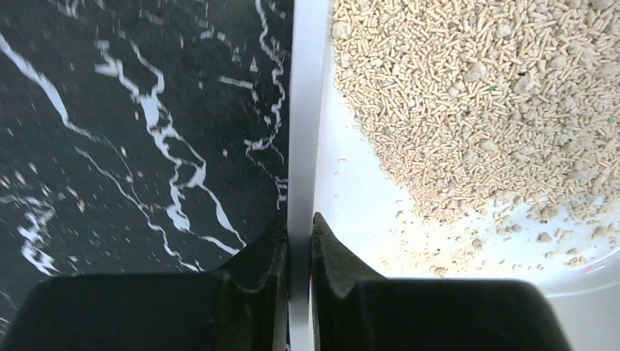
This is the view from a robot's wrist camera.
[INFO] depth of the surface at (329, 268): 0.080 meters
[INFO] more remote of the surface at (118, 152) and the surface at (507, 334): The surface at (118, 152)
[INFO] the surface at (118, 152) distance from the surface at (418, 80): 0.168 meters
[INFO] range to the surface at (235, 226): 0.208 meters
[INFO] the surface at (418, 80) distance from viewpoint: 0.157 meters
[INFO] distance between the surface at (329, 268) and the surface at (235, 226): 0.139 meters
